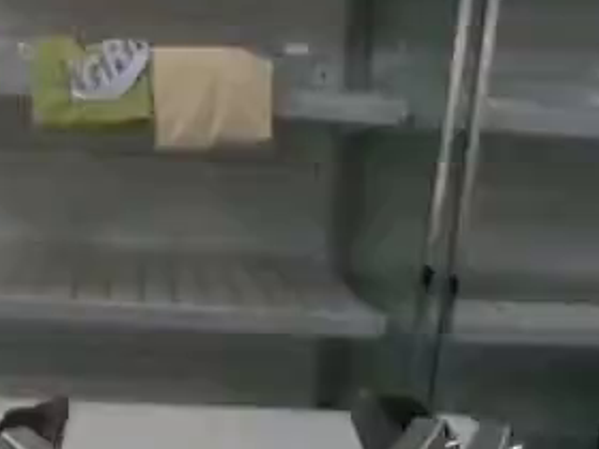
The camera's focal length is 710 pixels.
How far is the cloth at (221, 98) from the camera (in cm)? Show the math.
Physical size: about 18.4 cm
Edges: (155, 98), (270, 98)
Size in the image = 270 - 155 = 115 px
Depth = focal length * physical size / size in the image = 710 * 18.4 / 115 = 113.6 cm
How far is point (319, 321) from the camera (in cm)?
120.8
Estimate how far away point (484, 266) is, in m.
1.588
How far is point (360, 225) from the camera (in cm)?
147.7
